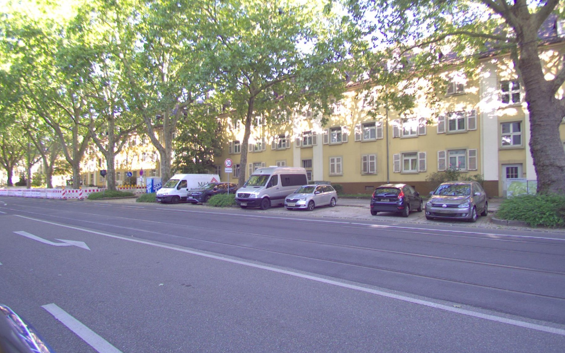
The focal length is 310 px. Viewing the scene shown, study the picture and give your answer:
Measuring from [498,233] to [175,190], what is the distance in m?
21.0

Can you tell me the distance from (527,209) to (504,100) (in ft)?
69.0

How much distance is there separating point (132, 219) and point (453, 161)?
23065 millimetres

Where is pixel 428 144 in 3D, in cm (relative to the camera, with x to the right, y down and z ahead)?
(1178, -249, 2544)

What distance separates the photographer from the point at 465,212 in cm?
1200

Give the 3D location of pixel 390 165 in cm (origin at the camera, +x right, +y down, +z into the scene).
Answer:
(937, -95, 2723)

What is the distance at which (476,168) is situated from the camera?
2341cm

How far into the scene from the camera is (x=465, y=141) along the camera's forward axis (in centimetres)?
2391

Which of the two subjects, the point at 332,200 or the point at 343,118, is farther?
the point at 343,118

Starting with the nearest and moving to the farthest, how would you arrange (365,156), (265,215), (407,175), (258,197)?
1. (265,215)
2. (258,197)
3. (407,175)
4. (365,156)

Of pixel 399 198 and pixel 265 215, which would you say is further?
pixel 265 215

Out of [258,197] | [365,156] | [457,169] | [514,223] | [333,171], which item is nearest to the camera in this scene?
[514,223]

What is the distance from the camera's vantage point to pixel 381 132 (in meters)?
27.7

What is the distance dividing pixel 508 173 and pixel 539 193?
11.6 meters

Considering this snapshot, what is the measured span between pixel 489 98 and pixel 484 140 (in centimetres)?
294

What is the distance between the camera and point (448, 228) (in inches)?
399

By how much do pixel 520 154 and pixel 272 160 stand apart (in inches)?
864

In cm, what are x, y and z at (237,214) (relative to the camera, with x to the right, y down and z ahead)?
(-226, 185, 1554)

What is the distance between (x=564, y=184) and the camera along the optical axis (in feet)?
38.1

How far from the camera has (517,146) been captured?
22.0 meters

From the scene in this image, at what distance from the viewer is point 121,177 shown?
55.6 m

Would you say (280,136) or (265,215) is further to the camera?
(280,136)

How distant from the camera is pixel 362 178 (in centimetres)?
2870
